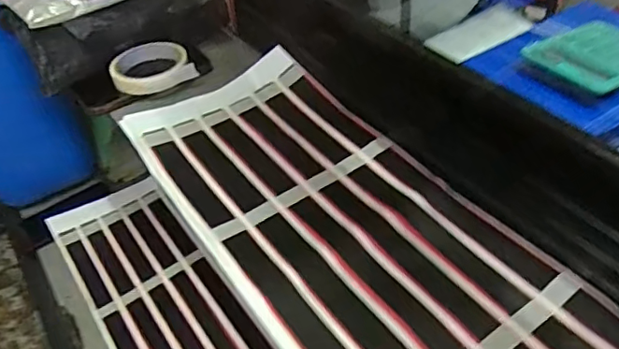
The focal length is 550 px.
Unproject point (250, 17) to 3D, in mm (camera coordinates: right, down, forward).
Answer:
(-82, -219, 767)

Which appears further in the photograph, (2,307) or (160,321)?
(2,307)

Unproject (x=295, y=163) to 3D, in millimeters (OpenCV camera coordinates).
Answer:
(-14, -12, 583)

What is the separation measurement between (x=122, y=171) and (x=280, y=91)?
0.481 meters

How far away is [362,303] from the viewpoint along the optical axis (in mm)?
470

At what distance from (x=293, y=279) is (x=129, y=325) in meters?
0.459

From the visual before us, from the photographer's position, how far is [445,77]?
1.699 ft

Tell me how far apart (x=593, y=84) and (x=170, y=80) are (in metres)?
0.489

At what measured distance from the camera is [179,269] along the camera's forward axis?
867mm

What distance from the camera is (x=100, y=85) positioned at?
758mm

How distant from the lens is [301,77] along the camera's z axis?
660 millimetres

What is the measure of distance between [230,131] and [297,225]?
17.7cm

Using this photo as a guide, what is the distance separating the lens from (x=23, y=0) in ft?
2.322

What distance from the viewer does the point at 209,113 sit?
641mm

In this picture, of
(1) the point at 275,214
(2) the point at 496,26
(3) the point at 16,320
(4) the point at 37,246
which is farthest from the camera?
(3) the point at 16,320

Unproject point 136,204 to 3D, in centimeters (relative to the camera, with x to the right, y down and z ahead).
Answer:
(-29.8, 5.1, 97.9)

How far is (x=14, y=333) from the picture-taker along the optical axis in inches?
71.23

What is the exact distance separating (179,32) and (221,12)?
64mm

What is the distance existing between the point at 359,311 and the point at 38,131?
0.711 meters

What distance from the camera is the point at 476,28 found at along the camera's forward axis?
0.700 metres

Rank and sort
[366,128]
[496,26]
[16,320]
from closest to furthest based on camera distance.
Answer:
[366,128]
[496,26]
[16,320]

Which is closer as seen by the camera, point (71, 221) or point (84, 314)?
point (84, 314)

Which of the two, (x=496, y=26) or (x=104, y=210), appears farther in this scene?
(x=104, y=210)
